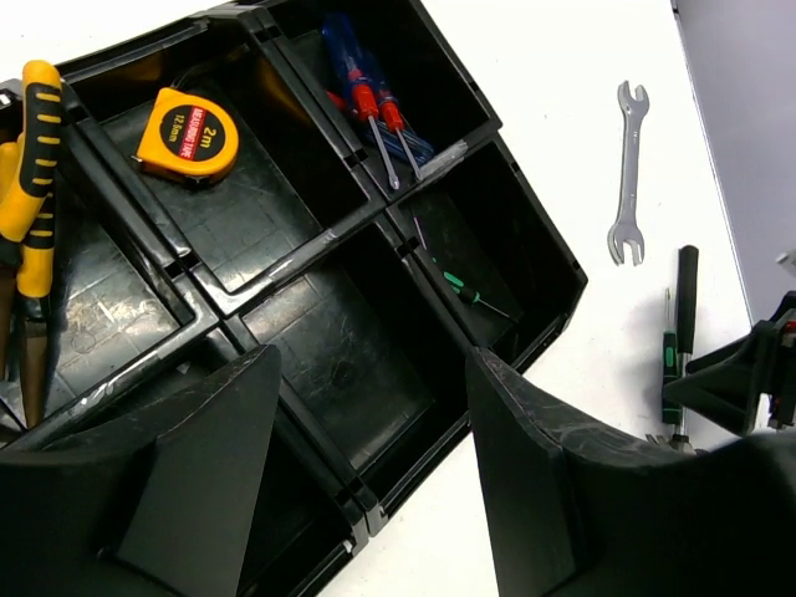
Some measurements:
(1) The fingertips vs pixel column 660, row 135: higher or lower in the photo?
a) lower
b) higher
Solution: a
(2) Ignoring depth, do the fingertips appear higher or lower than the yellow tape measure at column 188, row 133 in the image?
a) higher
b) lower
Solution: b
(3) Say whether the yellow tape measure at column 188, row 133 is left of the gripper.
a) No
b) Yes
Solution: b
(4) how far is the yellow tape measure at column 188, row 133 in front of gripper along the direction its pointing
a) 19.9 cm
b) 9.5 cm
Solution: a
